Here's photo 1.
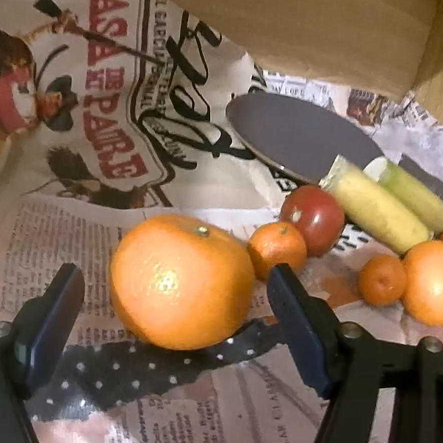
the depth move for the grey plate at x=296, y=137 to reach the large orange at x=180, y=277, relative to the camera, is closer
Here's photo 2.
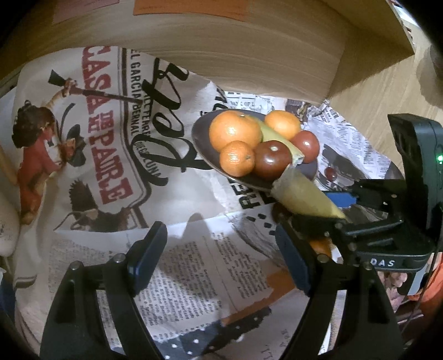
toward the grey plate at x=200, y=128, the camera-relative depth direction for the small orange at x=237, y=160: farther
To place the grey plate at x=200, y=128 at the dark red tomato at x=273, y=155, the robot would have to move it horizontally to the right in the image.
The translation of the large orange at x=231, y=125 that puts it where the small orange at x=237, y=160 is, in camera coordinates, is 4 mm right, 43 mm down and 24 mm back.
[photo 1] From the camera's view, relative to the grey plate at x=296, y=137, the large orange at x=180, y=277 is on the left.
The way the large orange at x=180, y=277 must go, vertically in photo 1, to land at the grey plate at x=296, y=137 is up.
